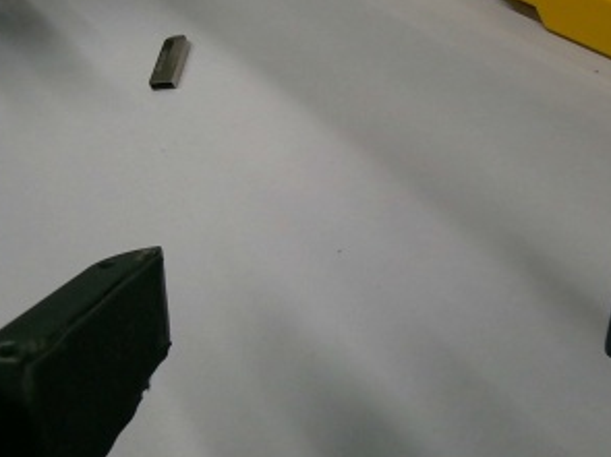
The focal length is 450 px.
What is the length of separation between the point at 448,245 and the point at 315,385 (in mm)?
65

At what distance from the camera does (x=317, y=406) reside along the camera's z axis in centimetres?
13.1

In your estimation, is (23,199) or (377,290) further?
(23,199)

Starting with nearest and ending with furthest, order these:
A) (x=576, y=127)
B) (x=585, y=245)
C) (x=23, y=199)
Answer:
(x=585, y=245), (x=576, y=127), (x=23, y=199)

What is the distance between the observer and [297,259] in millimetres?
160

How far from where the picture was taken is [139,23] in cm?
26.1

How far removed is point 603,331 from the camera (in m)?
0.128

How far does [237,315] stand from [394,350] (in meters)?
0.053

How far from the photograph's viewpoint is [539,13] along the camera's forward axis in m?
0.203

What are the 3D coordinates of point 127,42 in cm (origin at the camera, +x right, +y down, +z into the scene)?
(-9.6, -10.2, 25.3)

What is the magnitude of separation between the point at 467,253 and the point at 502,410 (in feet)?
0.168

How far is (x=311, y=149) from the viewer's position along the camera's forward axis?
0.613 ft

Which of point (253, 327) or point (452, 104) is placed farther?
point (452, 104)

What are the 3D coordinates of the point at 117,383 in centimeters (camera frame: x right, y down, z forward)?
(-2.8, 2.3, 6.9)

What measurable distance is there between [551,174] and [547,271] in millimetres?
42

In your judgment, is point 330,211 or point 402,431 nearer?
point 402,431

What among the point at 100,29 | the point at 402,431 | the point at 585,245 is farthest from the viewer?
the point at 100,29

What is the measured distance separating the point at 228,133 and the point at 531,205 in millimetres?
127

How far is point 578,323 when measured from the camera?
130 mm

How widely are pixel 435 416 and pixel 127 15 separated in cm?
26.7

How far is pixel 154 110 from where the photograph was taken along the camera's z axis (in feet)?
0.711

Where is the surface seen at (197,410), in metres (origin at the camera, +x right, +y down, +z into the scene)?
(-0.032, 0.054, 0.137)

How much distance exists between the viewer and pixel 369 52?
216 millimetres
